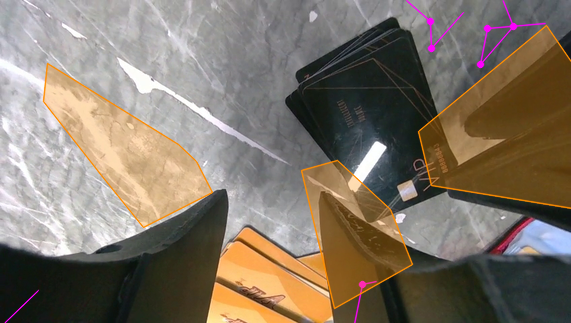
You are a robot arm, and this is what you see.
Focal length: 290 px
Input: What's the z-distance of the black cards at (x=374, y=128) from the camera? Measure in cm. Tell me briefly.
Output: Roughly 15.0cm.
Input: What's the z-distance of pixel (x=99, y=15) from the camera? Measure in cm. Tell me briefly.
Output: The camera is 13.8cm from pixel (x=99, y=15).
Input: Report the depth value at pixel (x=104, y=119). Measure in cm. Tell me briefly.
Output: That's 15.7cm.
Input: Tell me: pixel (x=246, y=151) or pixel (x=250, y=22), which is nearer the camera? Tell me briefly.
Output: Looks like pixel (x=250, y=22).
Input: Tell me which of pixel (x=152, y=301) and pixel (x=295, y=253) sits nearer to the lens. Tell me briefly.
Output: It looks like pixel (x=152, y=301) is nearer.
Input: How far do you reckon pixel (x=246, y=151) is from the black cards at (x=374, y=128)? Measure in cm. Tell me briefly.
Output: ~6.9cm
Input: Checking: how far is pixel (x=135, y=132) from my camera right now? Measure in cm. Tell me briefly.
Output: It's about 15.9cm away.
